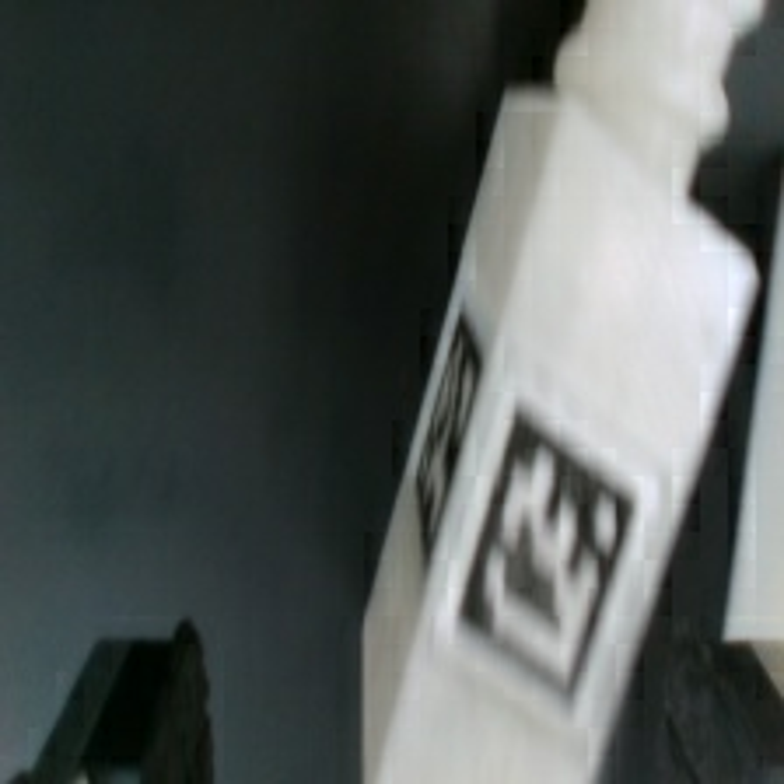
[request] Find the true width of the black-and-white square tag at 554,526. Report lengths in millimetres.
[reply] 19 millimetres
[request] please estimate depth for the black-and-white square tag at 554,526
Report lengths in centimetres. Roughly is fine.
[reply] 8 centimetres
